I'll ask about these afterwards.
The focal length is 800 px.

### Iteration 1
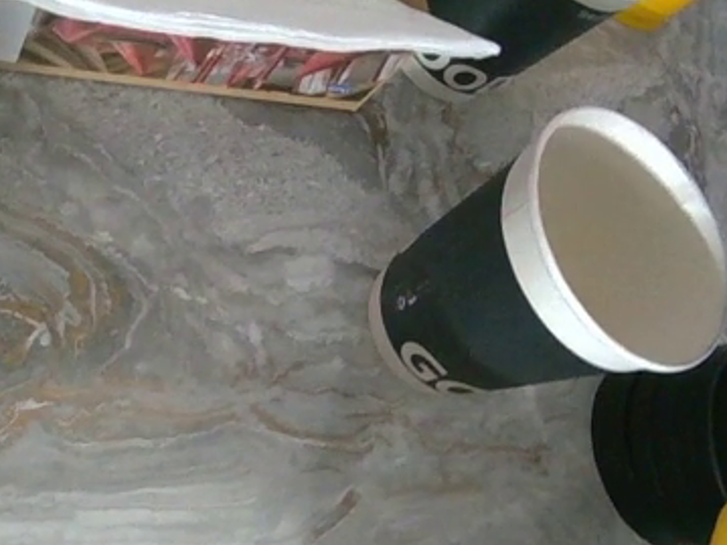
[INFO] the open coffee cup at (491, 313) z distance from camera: 261 millimeters
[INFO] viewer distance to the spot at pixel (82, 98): 287 millimeters
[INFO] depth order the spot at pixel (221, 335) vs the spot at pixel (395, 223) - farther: the spot at pixel (395, 223)
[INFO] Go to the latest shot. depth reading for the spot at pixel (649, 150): 279 millimeters
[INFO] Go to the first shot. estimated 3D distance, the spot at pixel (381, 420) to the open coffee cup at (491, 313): 77 millimeters

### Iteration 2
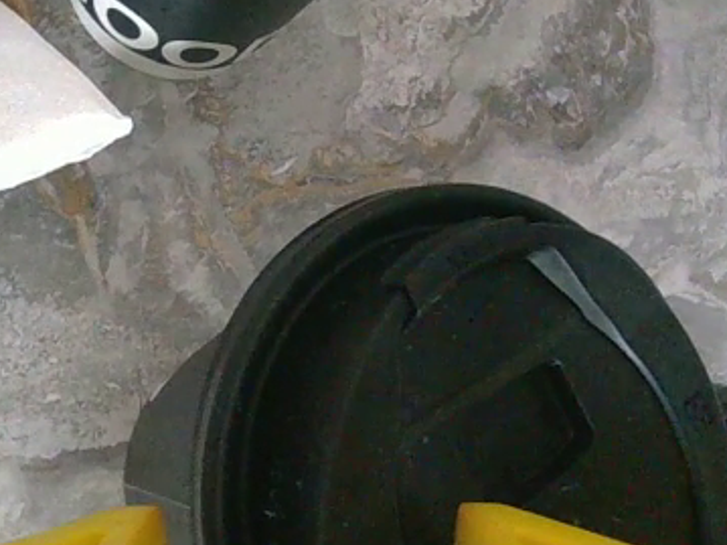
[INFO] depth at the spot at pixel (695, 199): 326 millimeters
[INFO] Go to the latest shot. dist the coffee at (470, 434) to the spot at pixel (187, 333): 127 millimeters
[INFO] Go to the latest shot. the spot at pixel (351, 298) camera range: 102 millimeters

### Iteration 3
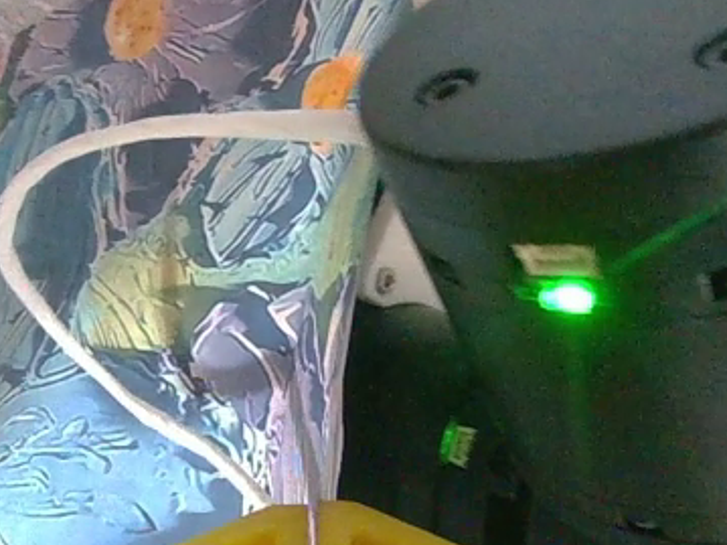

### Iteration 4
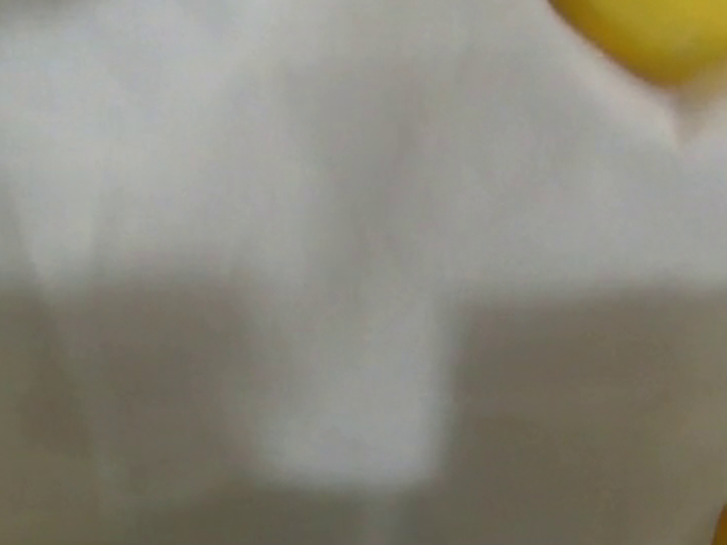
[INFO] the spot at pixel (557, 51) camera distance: 74 millimeters
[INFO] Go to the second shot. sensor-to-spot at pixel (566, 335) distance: 111 millimeters
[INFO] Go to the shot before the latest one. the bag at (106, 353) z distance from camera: 172 millimeters
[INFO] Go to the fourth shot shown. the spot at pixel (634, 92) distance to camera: 75 millimeters
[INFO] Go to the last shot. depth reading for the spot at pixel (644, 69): 72 millimeters
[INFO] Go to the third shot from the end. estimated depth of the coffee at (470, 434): 103 millimeters
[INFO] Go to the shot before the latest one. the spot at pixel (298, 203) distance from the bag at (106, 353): 57 millimeters
